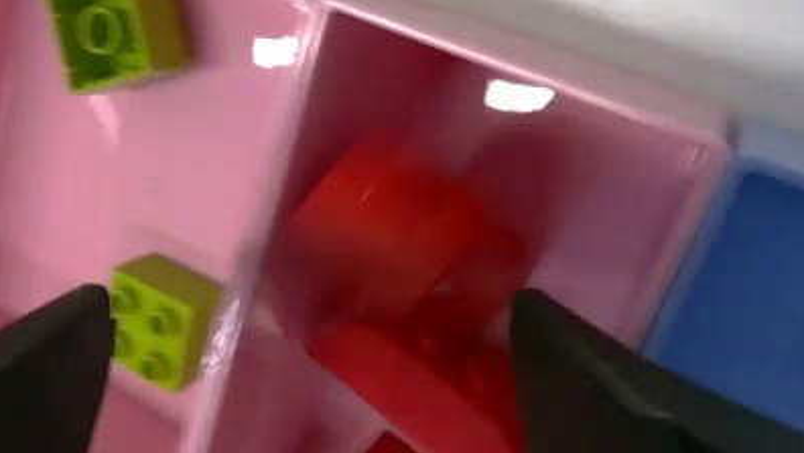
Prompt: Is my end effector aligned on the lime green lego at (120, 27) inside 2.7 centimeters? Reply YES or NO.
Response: NO

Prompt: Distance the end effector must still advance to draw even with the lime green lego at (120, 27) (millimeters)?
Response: 101 millimeters

